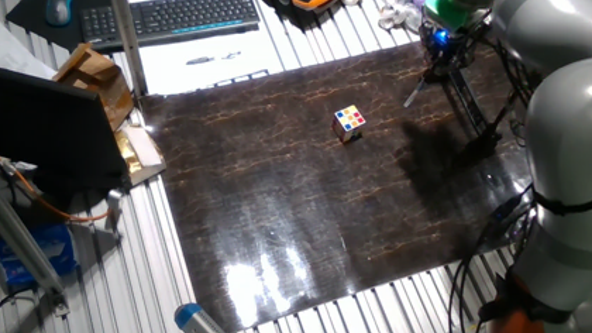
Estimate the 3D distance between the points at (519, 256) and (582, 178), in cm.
21.2
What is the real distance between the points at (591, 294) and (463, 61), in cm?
56.8
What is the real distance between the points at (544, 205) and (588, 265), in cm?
10.2
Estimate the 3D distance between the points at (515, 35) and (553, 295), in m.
0.37
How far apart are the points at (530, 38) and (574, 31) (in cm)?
5.7
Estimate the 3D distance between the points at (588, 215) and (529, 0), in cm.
30.3
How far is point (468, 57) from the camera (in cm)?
129.3
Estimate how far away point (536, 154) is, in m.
0.81
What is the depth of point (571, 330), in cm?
93.8
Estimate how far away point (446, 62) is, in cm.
133.8
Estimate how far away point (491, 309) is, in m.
0.99
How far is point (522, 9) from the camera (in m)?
0.89
